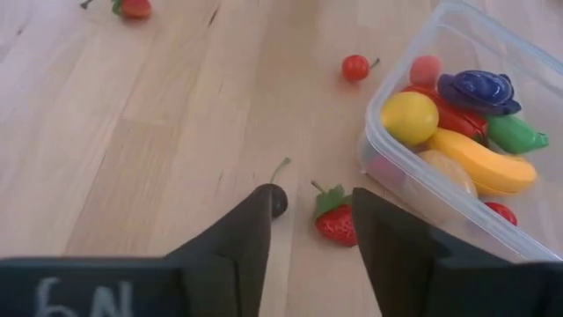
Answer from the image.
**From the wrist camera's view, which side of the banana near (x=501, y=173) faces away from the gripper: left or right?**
Right

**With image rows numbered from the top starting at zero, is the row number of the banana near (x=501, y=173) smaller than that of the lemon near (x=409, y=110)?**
No

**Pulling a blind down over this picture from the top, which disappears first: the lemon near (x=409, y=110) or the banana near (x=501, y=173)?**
The lemon

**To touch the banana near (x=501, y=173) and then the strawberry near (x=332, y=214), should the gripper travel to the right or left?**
Left

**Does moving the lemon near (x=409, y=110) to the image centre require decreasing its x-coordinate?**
Yes

